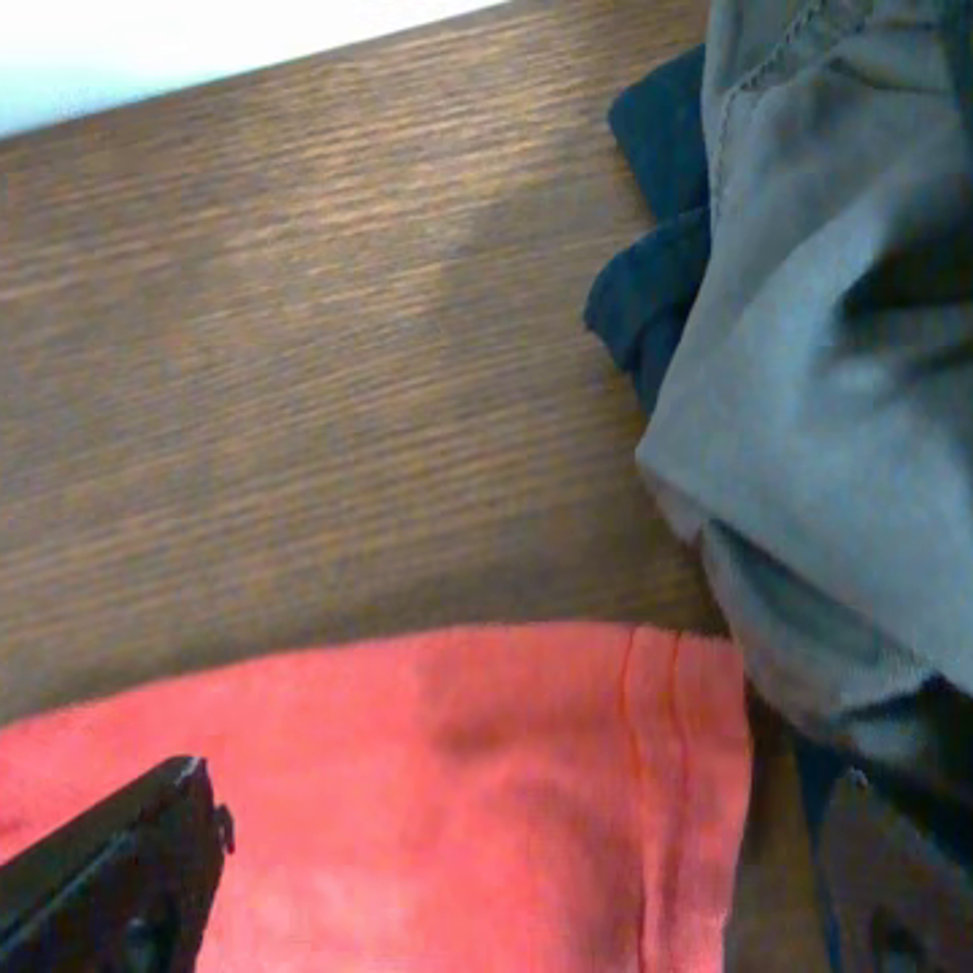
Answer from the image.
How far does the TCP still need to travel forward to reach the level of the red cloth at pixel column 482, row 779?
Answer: 0.029 m
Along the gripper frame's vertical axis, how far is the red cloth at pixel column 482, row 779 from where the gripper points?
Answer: down by 0.024 m
